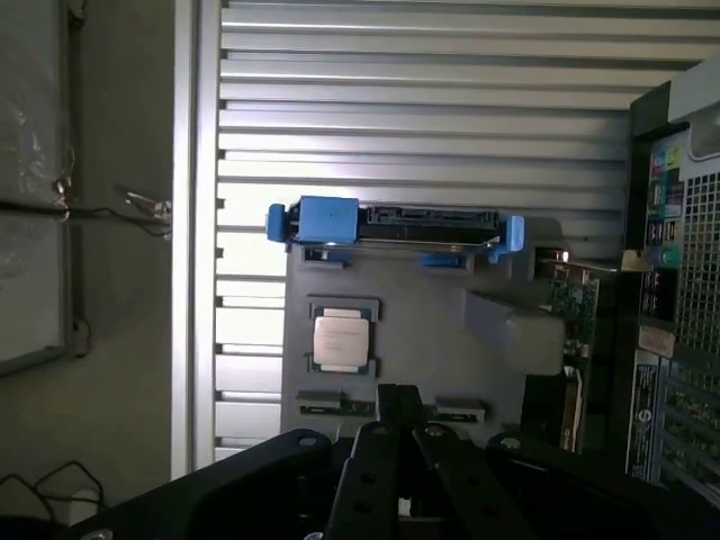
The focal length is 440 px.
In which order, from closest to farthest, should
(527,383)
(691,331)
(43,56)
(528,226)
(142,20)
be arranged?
(691,331), (527,383), (528,226), (43,56), (142,20)

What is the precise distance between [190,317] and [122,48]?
1108 mm

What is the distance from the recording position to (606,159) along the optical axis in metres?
0.352

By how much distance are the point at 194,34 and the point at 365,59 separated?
0.140 meters

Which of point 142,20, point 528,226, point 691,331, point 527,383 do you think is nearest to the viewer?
point 691,331

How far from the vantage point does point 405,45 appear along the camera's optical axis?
0.351m

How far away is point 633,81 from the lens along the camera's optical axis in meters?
0.349

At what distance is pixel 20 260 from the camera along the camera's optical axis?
105.2cm

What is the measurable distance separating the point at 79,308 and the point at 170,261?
0.287 meters

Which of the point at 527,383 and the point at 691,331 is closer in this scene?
the point at 691,331

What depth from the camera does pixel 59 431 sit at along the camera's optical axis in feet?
3.989

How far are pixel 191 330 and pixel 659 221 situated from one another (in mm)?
372

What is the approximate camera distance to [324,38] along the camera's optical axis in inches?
13.86

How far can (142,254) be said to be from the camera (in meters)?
1.174

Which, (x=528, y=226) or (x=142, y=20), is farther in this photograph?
(x=142, y=20)

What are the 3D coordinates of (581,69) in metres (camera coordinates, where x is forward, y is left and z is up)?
(0.349, -0.177, 0.164)

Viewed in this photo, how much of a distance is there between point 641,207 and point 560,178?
0.205 feet

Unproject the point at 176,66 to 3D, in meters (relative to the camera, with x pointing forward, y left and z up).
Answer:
(0.354, 0.147, 0.168)

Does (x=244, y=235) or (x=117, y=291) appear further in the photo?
(x=117, y=291)

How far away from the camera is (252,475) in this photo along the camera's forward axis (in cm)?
9.1

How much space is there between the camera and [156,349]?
3.894 ft

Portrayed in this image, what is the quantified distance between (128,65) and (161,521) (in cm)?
134.7

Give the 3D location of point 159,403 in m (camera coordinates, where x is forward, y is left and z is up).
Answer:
(1.196, 0.543, -0.348)
